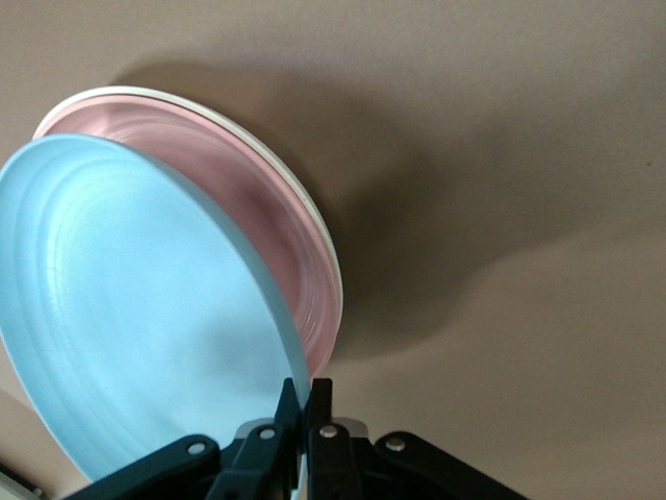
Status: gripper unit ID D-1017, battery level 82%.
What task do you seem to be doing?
Picking up or placing a plate.
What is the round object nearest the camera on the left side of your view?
A light blue plate.
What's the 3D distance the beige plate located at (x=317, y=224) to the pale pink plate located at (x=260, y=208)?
32 mm
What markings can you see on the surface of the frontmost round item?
It has faint concentric rings running around it near the rim.
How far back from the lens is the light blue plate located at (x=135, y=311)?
199 mm
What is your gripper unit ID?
My gripper unit ID is D-1017.
